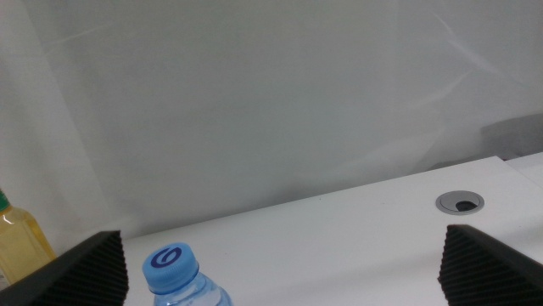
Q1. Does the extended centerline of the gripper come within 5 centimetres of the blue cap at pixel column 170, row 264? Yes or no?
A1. No.

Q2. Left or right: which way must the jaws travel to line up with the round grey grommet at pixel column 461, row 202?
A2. right

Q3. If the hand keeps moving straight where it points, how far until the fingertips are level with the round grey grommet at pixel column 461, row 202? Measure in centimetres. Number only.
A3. 33.4

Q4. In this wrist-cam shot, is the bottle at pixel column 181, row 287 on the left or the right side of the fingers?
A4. left

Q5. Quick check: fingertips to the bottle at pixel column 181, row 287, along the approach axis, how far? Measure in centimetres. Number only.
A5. 8.3

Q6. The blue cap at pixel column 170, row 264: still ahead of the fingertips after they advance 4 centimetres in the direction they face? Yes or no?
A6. Yes.

